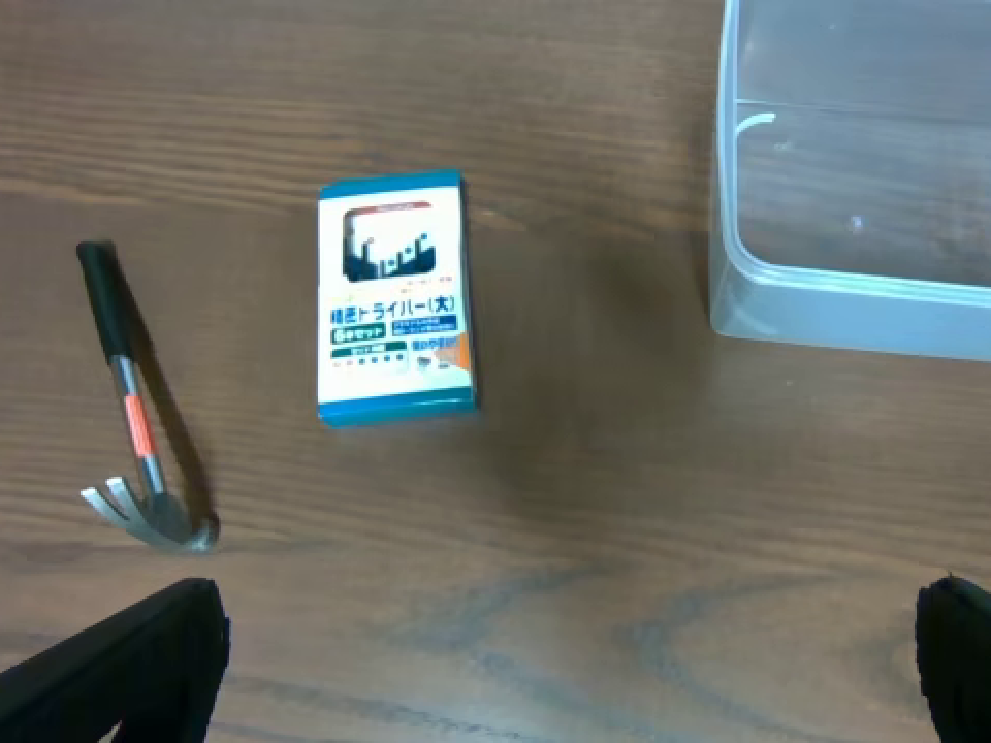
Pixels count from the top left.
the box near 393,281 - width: 3.0 inches
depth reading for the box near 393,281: 13.7 inches
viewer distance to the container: 16.1 inches
